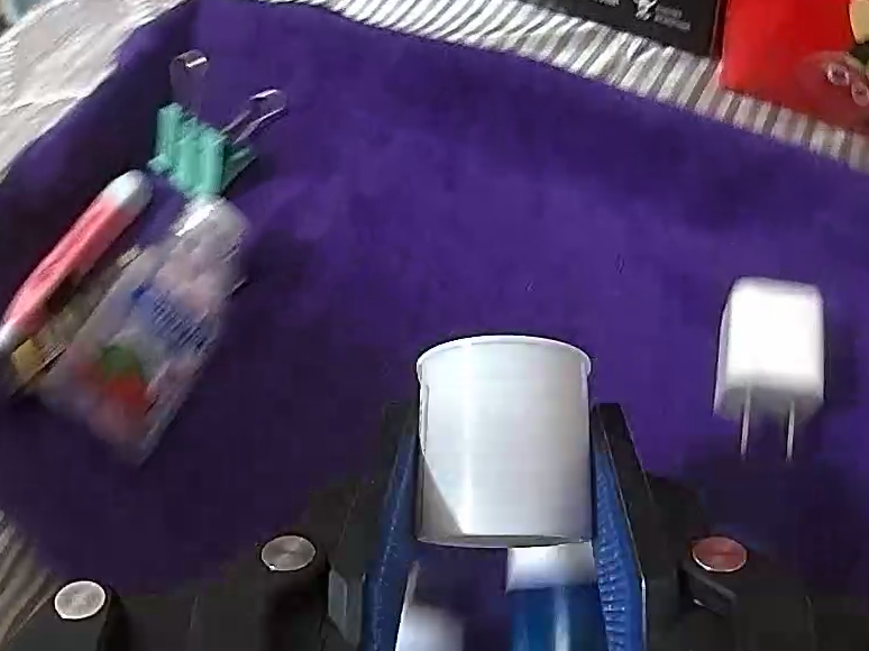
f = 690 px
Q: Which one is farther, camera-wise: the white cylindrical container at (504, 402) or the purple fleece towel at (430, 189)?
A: the purple fleece towel
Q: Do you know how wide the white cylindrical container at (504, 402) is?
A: 0.03m
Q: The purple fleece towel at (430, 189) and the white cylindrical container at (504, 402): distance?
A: 0.14m
